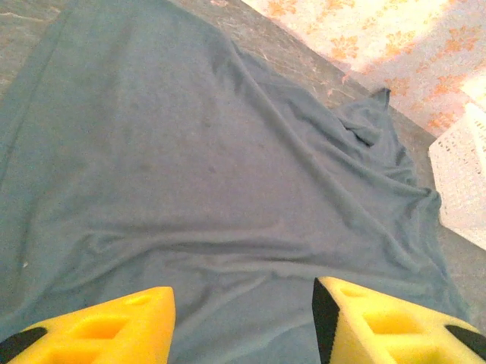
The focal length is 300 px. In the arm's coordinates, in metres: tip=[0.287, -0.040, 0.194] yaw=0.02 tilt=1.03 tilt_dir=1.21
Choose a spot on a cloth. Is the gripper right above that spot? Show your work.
Cloth: at (165, 162)
Spot straight below the gripper: (123, 318)
Offset right in the image ≈ 0.018 m
Offset up in the image ≈ 0.149 m
Image right, in the arm's axes = (cos(yaw), sin(yaw)) = (cos(0.02), sin(0.02)) = (1.000, 0.020)
Image up, in the arm's axes = (-sin(yaw), cos(yaw)) = (-0.020, 1.000)
Move = offset right × image right + offset up × image up = 0.018 × (1.000, 0.020) + 0.149 × (-0.020, 1.000) = (0.015, 0.149) m
Target = tip + move = (0.287, -0.040) + (0.015, 0.149) = (0.302, 0.109) m
Distance to move = √(0.015² + 0.149²) = 0.150 m
Lined up (within 0.02 m)? 0.150 ≥ 0.02, so no
